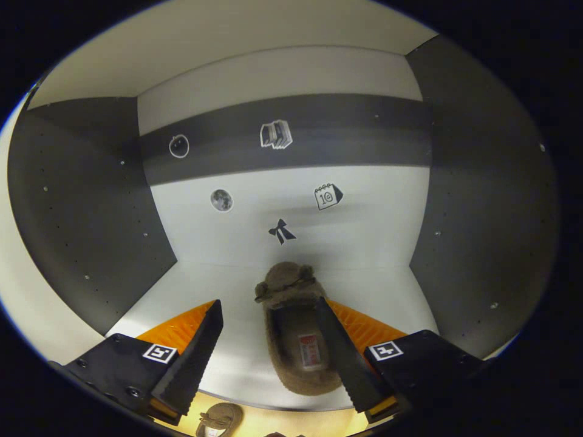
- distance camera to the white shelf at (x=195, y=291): 29.1 centimetres
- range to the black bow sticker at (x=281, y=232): 31.5 centimetres
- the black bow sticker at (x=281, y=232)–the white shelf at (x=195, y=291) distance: 19.7 centimetres
